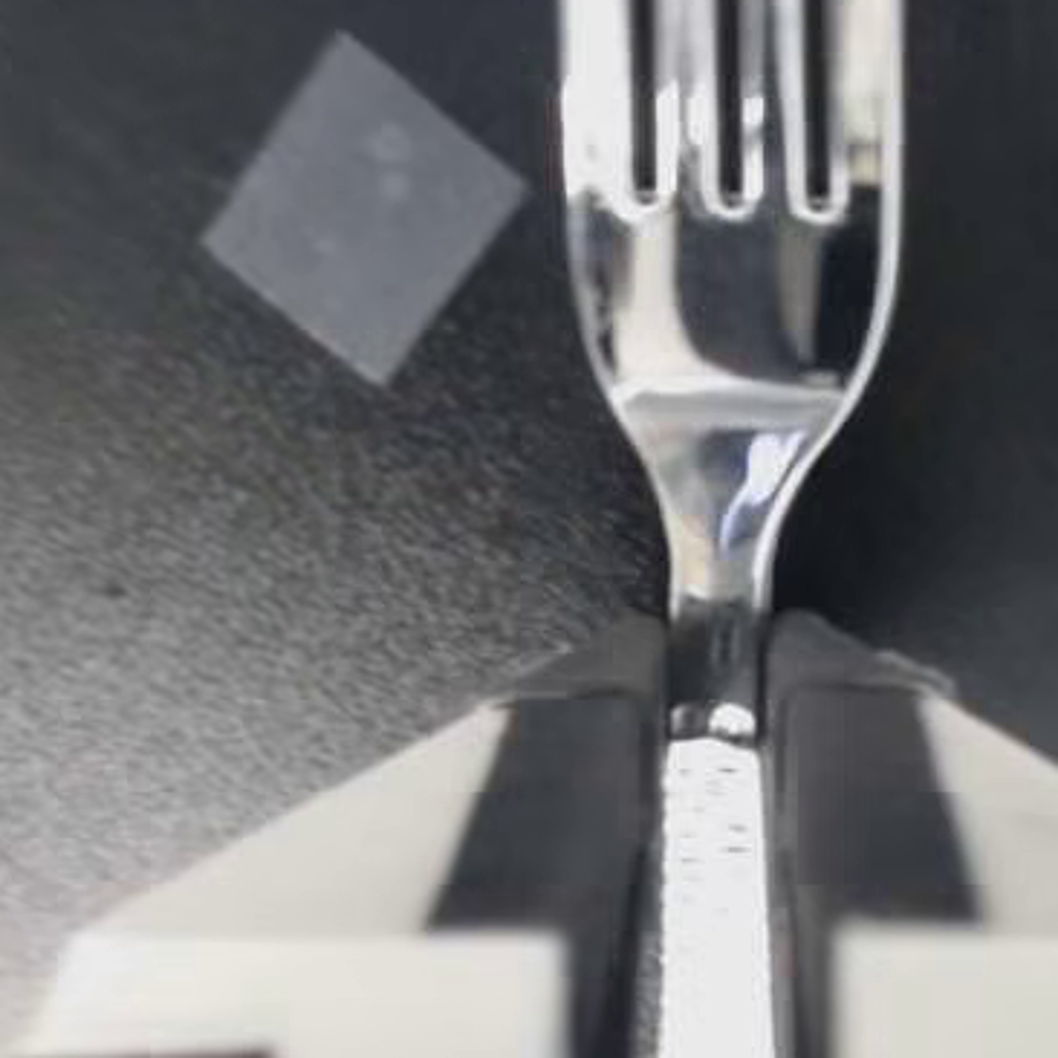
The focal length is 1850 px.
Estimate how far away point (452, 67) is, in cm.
14.3
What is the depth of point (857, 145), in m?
0.127
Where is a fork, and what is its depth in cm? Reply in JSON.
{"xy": [721, 281], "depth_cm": 13.0}
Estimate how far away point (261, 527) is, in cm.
16.2
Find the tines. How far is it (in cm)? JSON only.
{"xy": [672, 76], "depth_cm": 12.6}
